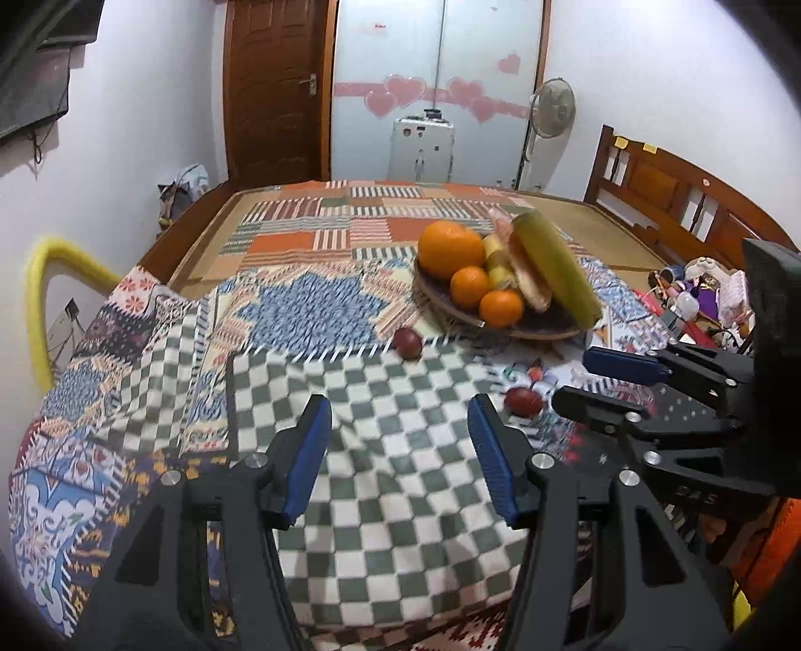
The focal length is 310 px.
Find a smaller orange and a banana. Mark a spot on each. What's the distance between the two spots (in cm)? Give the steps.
Smaller orange: at (471, 286), depth ≈ 25.2 cm
Banana: at (546, 247), depth ≈ 23.2 cm
Offset in the image plane ≈ 7.0 cm
Depth offset = 25.2 − 23.2 = 2.0 cm
Total distance = √(offset in the image plane² + depth offset²) = √(7.0² + 2.0²) = 7.3 cm
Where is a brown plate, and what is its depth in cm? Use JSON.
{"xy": [554, 324], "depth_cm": 25.6}
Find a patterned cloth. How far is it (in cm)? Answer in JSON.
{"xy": [399, 548], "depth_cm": 12.6}
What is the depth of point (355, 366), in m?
0.228
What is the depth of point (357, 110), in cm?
168.4
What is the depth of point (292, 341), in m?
0.244
